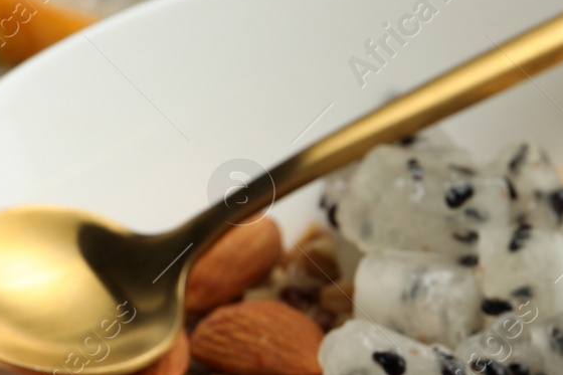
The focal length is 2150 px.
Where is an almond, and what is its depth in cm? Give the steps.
Location: (259, 342)
Edges: (192, 334), (319, 348)
Size in pixels = √((319 − 192)² + (348 − 334)²) = 128 px
Actual size ≈ 1.7 cm
Depth = focal length × actual size / size in pixels = 2150 × 1.7 / 128 = 28.6 cm
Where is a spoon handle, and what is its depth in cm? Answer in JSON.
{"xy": [507, 66], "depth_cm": 29.5}
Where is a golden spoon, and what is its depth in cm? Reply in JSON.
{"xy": [137, 277], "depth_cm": 28.3}
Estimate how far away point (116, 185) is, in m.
0.29
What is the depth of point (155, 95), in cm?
29.3
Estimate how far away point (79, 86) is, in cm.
28.5
